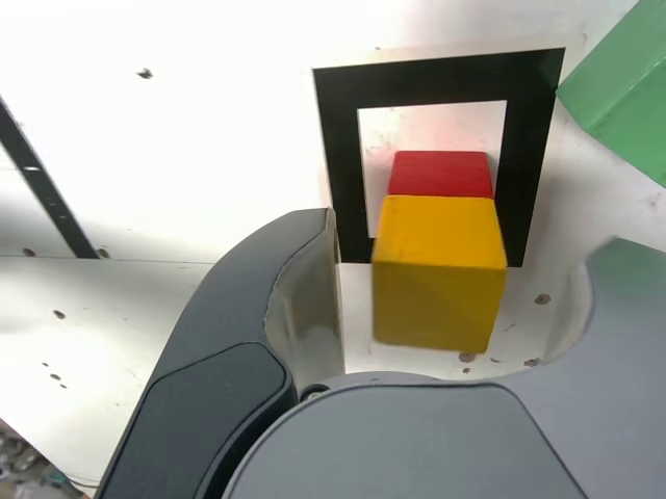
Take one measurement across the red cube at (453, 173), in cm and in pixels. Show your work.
Real size ≈ 4.0 cm
Edge pixels: (392, 172), (492, 175)
Apparent size = √((492 - 392)² + (175 - 172)²) = 100 px
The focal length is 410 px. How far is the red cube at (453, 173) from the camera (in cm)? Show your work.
Distance from the camera = focal length · real size / apparent size = 410 · 4.0 / 100 = 16.4 cm
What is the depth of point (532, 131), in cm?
17.0
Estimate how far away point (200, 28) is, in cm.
17.1
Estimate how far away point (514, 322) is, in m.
0.24
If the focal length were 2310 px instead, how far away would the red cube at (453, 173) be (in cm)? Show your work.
Distance from the camera = focal length · real size / apparent size = 2310 · 4.0 / 100 = 92.4 cm
